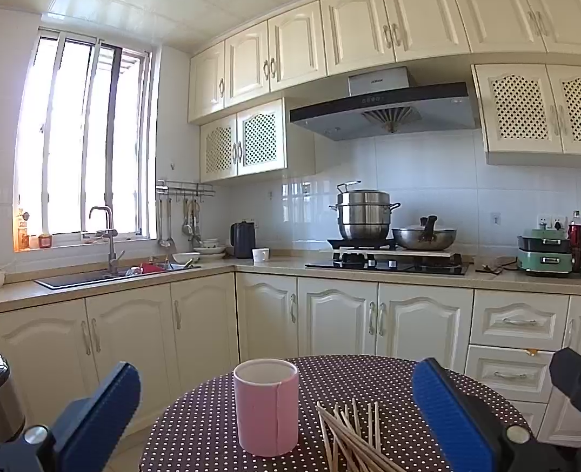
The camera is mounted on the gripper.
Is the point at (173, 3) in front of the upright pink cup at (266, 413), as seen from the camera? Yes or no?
No.
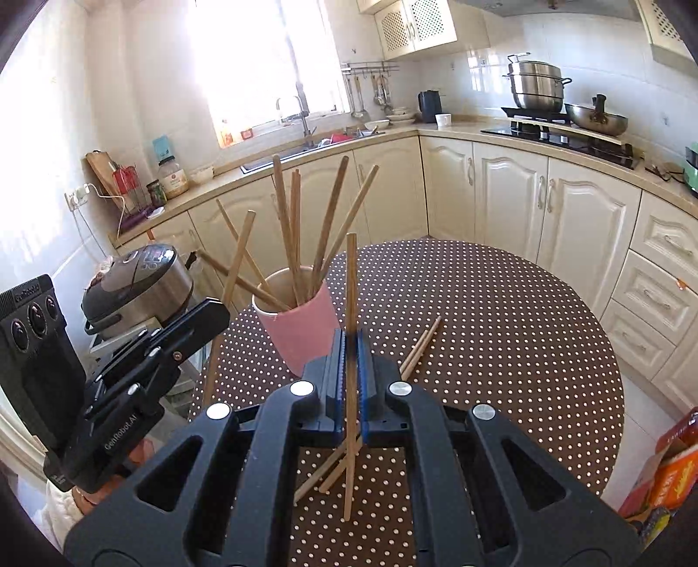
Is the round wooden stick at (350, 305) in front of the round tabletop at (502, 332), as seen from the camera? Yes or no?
Yes.
